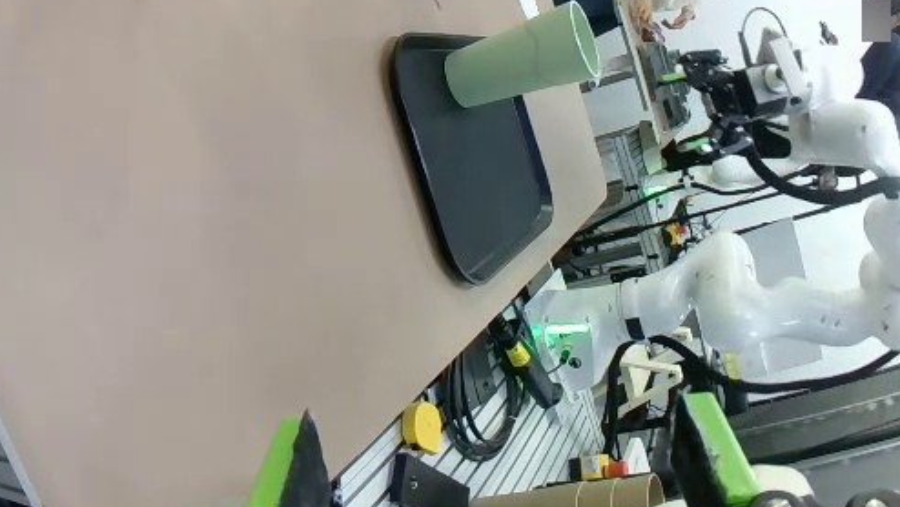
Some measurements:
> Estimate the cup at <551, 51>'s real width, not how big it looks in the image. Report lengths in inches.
2.6
